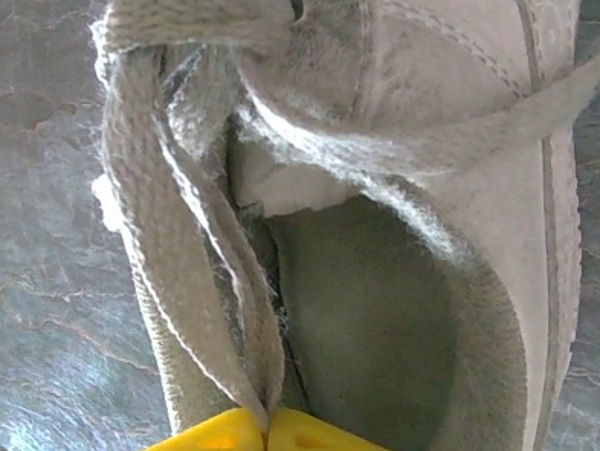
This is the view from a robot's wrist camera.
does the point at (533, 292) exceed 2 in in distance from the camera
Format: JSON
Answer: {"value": true}
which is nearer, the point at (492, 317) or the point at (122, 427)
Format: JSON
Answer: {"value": "point at (492, 317)"}
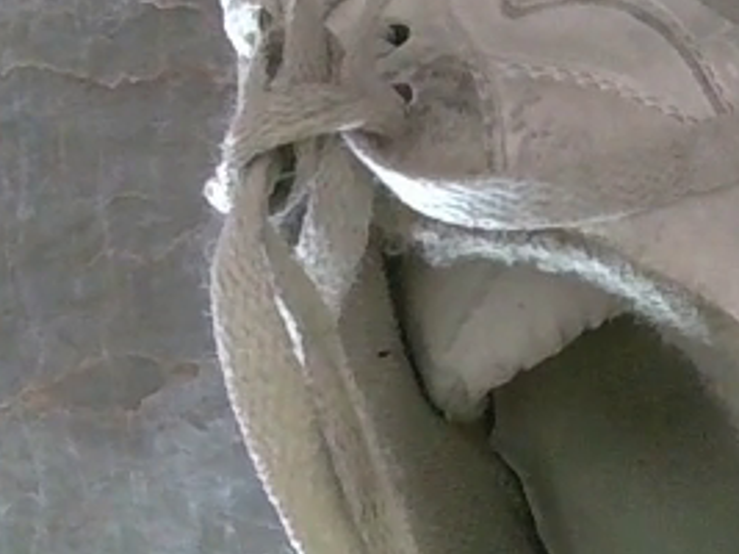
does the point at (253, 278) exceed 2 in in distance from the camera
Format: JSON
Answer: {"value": true}
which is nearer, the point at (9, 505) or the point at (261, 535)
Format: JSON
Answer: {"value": "point at (261, 535)"}
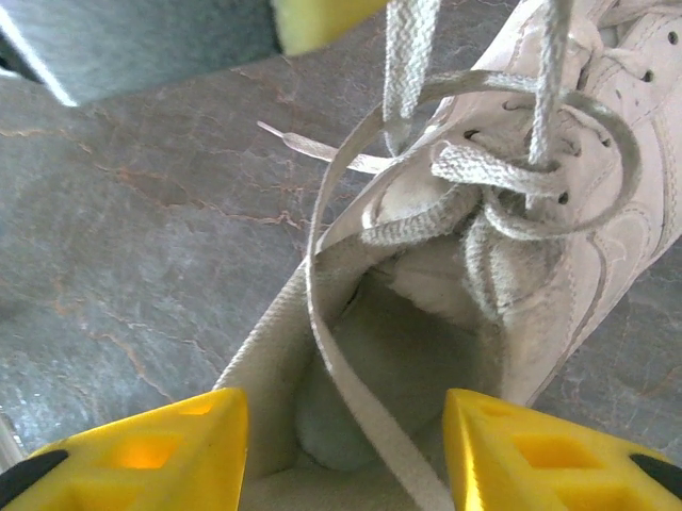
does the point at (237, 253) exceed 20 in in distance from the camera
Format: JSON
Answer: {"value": false}
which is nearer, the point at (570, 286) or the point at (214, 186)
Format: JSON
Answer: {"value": "point at (570, 286)"}
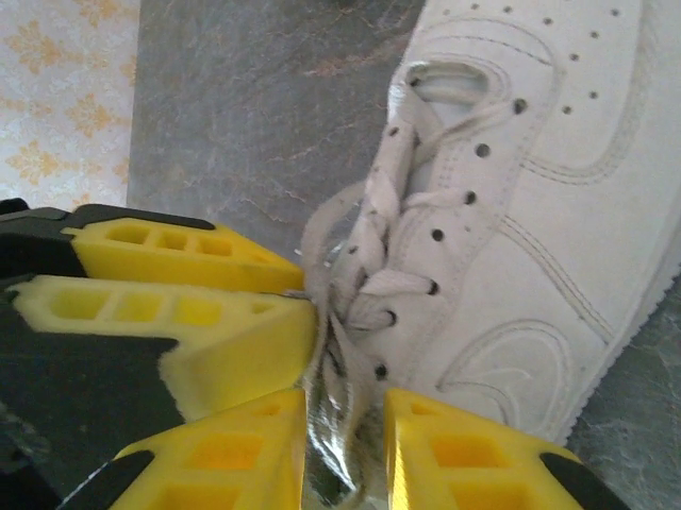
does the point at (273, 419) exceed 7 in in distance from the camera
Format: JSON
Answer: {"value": false}
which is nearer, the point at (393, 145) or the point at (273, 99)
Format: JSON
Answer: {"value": "point at (393, 145)"}
